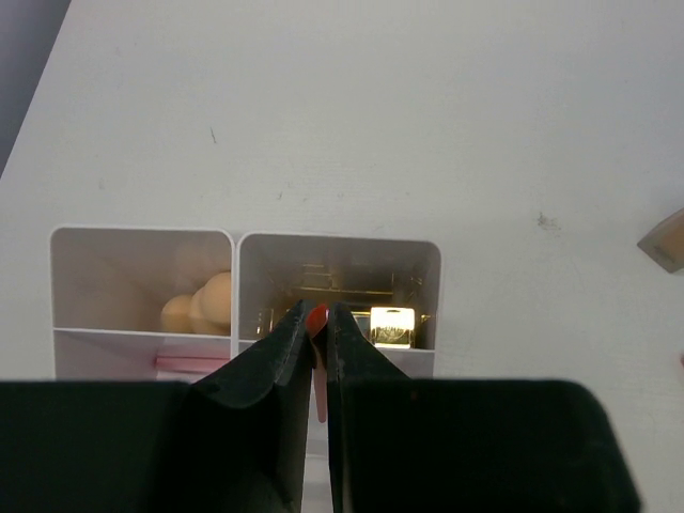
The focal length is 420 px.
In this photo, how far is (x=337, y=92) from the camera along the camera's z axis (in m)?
0.384

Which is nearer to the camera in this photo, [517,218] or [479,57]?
[517,218]

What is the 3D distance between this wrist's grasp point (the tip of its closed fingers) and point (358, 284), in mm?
110

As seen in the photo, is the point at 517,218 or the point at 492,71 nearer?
the point at 517,218

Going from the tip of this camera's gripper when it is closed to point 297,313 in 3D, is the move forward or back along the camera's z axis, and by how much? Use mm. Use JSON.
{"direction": "back", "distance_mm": 20}

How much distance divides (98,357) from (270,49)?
12.66 inches

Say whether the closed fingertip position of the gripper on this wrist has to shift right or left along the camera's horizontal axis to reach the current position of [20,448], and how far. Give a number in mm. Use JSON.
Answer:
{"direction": "left", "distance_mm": 18}

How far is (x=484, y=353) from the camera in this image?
29.7 centimetres

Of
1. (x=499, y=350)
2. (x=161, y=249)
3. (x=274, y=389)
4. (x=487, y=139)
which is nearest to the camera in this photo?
(x=274, y=389)

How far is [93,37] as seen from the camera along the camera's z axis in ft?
1.413

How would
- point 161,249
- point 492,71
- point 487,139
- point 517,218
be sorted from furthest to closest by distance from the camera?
point 492,71
point 487,139
point 517,218
point 161,249

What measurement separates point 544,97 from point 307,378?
0.365 m

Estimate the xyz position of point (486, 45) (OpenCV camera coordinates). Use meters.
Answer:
(0.141, -0.206, 0.392)

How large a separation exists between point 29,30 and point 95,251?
38.6 cm

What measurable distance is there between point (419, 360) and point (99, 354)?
181 mm

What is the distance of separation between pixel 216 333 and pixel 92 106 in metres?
0.298

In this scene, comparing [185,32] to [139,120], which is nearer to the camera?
[139,120]

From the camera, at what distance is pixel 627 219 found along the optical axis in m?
0.324

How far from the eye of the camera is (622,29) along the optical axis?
0.387m

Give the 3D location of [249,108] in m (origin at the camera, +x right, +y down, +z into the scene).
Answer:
(-0.081, -0.143, 0.385)

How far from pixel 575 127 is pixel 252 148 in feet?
0.920

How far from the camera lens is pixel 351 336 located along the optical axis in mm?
108

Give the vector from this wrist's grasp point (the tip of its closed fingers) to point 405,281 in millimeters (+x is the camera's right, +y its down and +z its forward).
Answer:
(44, -6, 90)

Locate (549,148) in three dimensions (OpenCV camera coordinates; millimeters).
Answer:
(179, -97, 350)

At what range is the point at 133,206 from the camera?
0.358 meters

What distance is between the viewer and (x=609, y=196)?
1.090 ft

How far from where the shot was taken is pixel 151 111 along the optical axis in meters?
0.392
